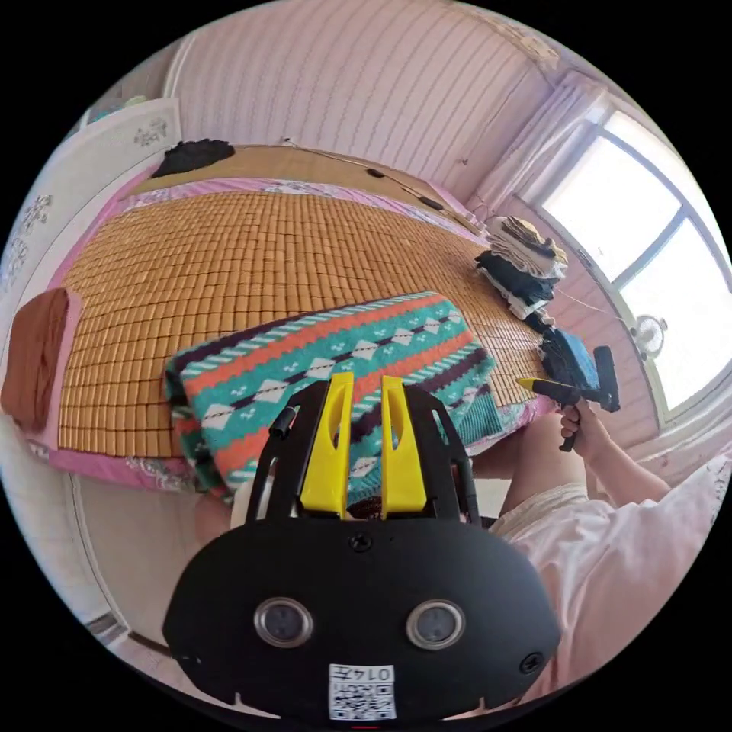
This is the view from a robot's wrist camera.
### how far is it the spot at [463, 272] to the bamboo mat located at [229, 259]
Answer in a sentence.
It comes to 76.8 cm.

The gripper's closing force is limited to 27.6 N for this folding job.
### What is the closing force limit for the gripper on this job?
27.6 N

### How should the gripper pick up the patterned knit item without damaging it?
Grip a folded edge gently

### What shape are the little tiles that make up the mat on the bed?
Rectangular

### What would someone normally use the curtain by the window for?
Blocking light and giving privacy

